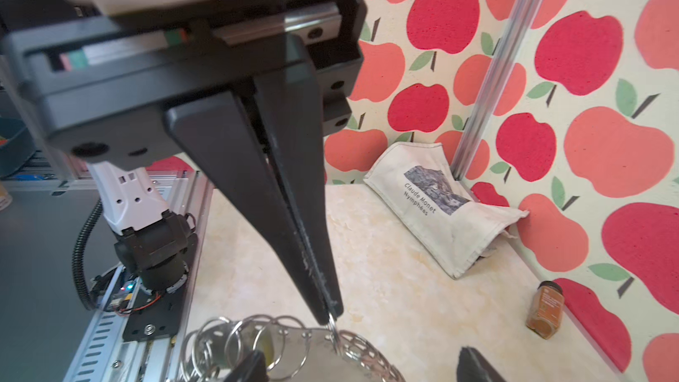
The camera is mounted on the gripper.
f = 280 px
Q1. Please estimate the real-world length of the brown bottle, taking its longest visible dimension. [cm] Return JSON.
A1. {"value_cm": 10.7}

